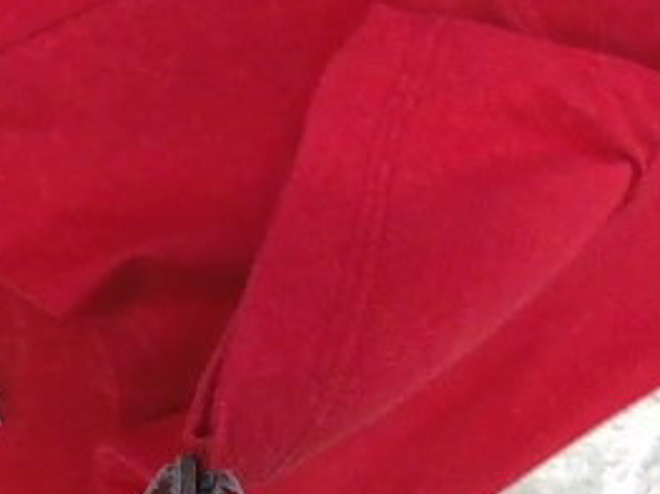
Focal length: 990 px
Of point 166,91 and point 563,457, the shallower in depth is point 166,91.
Of point 633,357 and point 76,219, the shallower in depth is point 76,219.
Straight-line distance, point 563,457 to point 3,450: 0.20 m.
